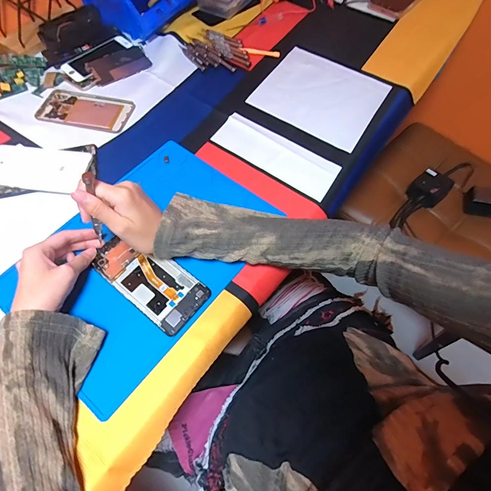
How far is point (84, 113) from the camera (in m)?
0.54
